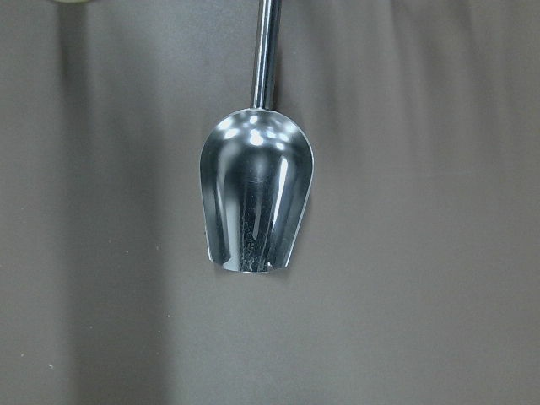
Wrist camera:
Find the real distance, not the image one, between pixel (318, 13) and pixel (62, 205). Answer in a sentence. Answer: In the real scene, pixel (318, 13) and pixel (62, 205) are separated by 300 mm, point to point.
How far into the scene is pixel (439, 199), counting from the camera? Answer in a sentence. Answer: The range from the camera to pixel (439, 199) is 380 mm.
Estimate the camera's range to pixel (318, 13). Answer in a sentence. Answer: In this image, the depth of pixel (318, 13) is roughly 375 mm.
Compute the depth of pixel (62, 205) in camera coordinates. Answer in a sentence. Answer: Seen from the camera, pixel (62, 205) lies at a depth of 354 mm.
How far apart, point to point, are pixel (100, 108) and pixel (439, 199)? Answer in a sentence. Answer: In the real scene, pixel (100, 108) and pixel (439, 199) are separated by 332 mm, point to point.
Along the viewing direction, how far away is pixel (100, 108)? Answer in a sentence. Answer: The depth of pixel (100, 108) is 358 mm.
distance from camera to pixel (369, 116)? Answer in a sentence. Answer: The distance from the camera to pixel (369, 116) is 377 mm.
